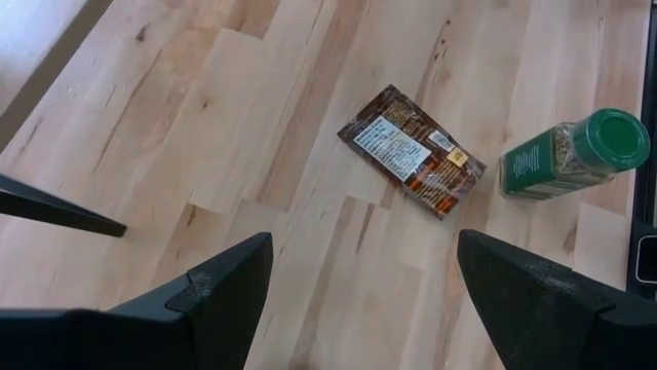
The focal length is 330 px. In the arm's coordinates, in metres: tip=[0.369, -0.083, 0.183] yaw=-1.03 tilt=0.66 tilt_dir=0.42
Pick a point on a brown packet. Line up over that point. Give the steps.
Brown packet: pixel (412, 151)
Spot straight below the gripper: (322, 274)
Gap right in the picture ≈ 0.082 m
Gap up in the picture ≈ 0.111 m
Picture right, in the arm's axes = (cos(yaw), sin(yaw)) = (cos(-1.03), sin(-1.03)) = (0.515, -0.857)
Picture up, in the arm's axes = (-sin(yaw), cos(yaw)) = (0.857, 0.515)
Move = gap right × picture right + gap up × picture up = 0.082 × (0.515, -0.857) + 0.111 × (0.857, 0.515) = (0.137, -0.013) m
Target = tip + move = (0.369, -0.083) + (0.137, -0.013) = (0.506, -0.096) m
Length of the move = √(0.137² + (-0.013)²) = 0.138 m
Already lined up (within 0.02 m)? 0.138 ≥ 0.02, so no
